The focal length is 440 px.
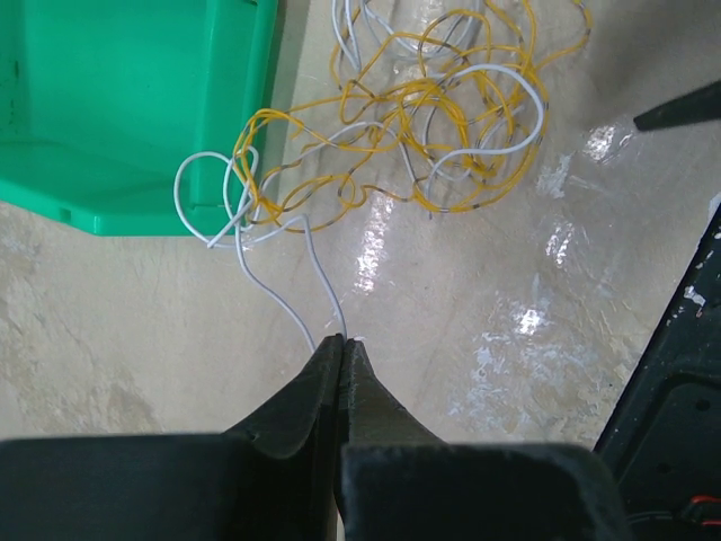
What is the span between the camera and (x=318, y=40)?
21.3 centimetres

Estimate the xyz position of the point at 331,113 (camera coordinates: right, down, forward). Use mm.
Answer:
(-18, -82, 222)

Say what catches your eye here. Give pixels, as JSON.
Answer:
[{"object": "white cable", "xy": [276, 295]}]

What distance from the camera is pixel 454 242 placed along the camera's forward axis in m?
0.23

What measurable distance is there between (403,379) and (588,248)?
12.2 cm

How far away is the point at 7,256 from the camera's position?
311mm

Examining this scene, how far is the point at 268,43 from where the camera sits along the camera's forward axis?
0.19 metres

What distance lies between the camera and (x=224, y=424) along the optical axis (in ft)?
1.00

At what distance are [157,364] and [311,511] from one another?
0.28 meters

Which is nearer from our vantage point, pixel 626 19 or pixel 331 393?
pixel 331 393

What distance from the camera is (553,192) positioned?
20.6cm

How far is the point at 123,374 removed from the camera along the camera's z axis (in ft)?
1.04

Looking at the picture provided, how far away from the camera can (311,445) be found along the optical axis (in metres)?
0.07

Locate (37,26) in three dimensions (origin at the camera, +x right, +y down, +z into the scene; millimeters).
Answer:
(-187, -140, 247)

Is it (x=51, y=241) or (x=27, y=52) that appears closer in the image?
(x=27, y=52)

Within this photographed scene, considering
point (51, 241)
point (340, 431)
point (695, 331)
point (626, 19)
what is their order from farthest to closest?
point (51, 241) > point (695, 331) > point (626, 19) > point (340, 431)

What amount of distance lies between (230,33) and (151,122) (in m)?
0.09

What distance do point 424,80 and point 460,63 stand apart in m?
0.02
